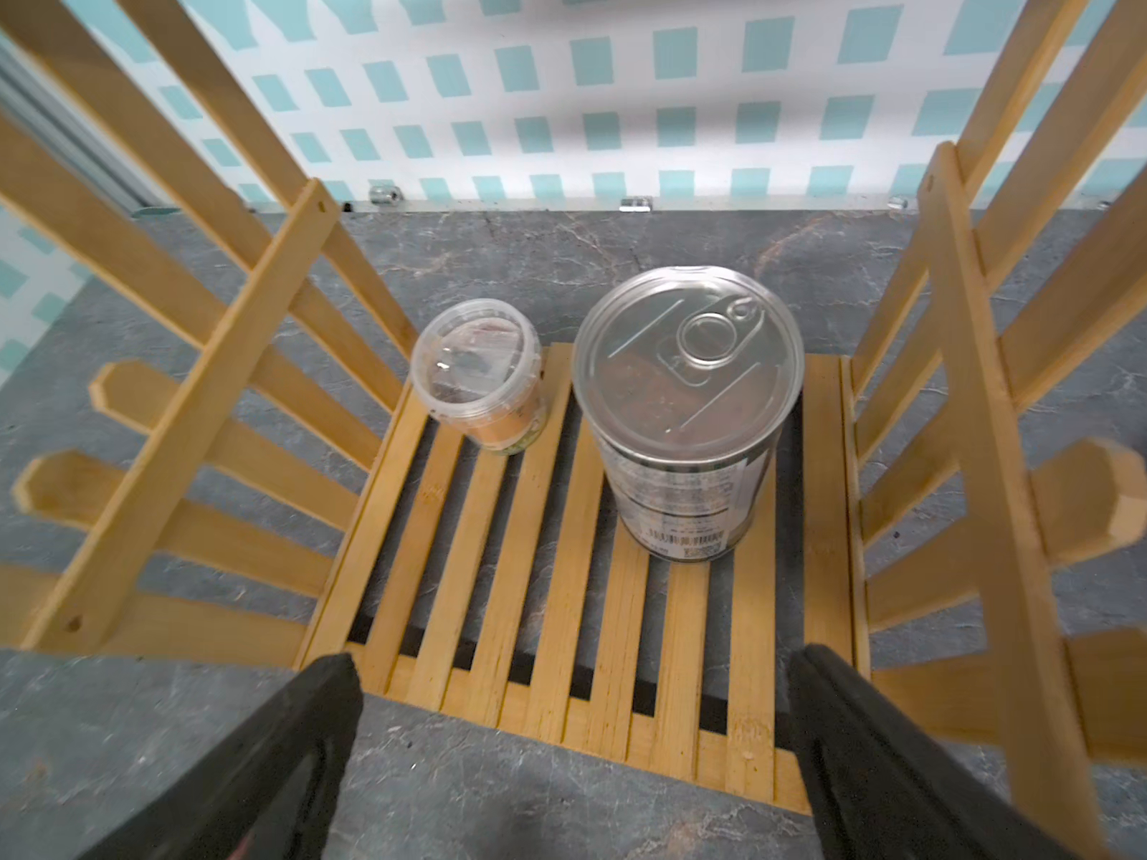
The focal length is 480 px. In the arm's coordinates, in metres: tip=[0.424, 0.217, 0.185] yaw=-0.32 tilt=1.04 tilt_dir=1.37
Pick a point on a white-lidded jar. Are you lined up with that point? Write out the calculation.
White-lidded jar: pixel (478, 353)
Going straight down, the gripper lands at: (638, 721)
Gap right in the picture ≈ -0.070 m
Gap up in the picture ≈ 0.157 m
Picture right, in the arm's axes = (cos(yaw), sin(yaw)) = (cos(-0.32), sin(-0.32)) = (0.949, -0.315)
Picture up, in the arm's axes = (-sin(yaw), cos(yaw)) = (0.315, 0.949)
Move = gap right × picture right + gap up × picture up = -0.070 × (0.949, -0.315) + 0.157 × (0.315, 0.949) = (-0.017, 0.171) m
Goal = tip + move = (0.424, 0.217) + (-0.017, 0.171) = (0.407, 0.388) m
Length of the move = √((-0.017)² + 0.171²) = 0.172 m
Lined up (within 0.02 m)? 0.172 ≥ 0.02, so no
